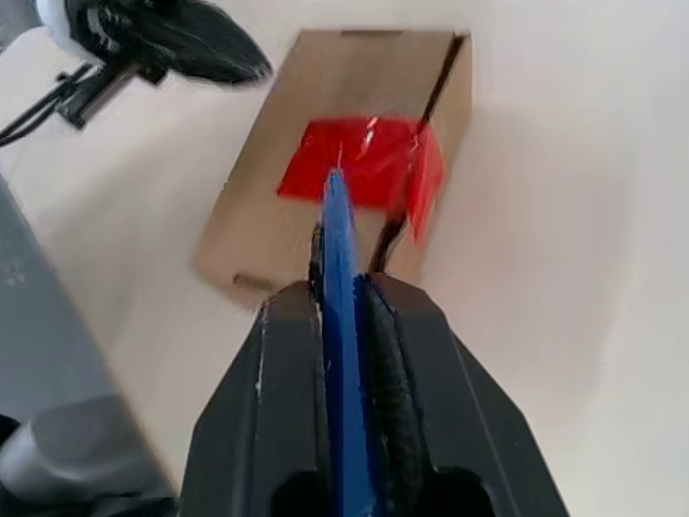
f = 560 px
camera depth of the surface at column 505, row 433 (millimeters) = 64
farther from lens, the surface at column 220, row 61 or the surface at column 87, row 266 = surface at column 87, row 266
estimated depth of the surface at column 210, row 224 (millimeters) = 269
distance between the surface at column 210, row 224 and the surface at column 103, row 68 (millimeters) = 87
nearest pick (the surface at column 103, row 68, the surface at column 370, row 277) = surface at column 370, row 277
the surface at column 452, row 232 distance from lens (millimeters) = 288
